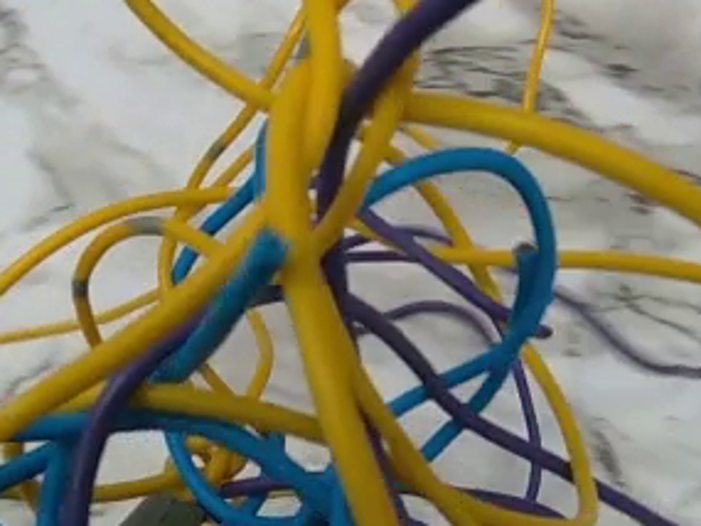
Q1. Find the real distance, not the image one, between the point at (x=662, y=419) and the point at (x=633, y=38). Use cm.
A1. 7.8cm

Q2. Is the point at (x=685, y=431) out past 34cm from the camera? (yes/no)
A2. No

Q3. Tell me how far into the scene the point at (x=183, y=168) sits, measured from the camera. Use cm.
A3. 20.5cm

Q4. Please report the distance between the lens and the point at (x=60, y=330). Use cm.
A4. 19.5cm

Q5. Is the point at (x=662, y=419) nearer to the camera than the point at (x=633, y=38), or the other way round?
A5. The point at (x=662, y=419)

Q6. what is distance of the point at (x=448, y=205) to the camera
Use cm.
A6. 18.4cm

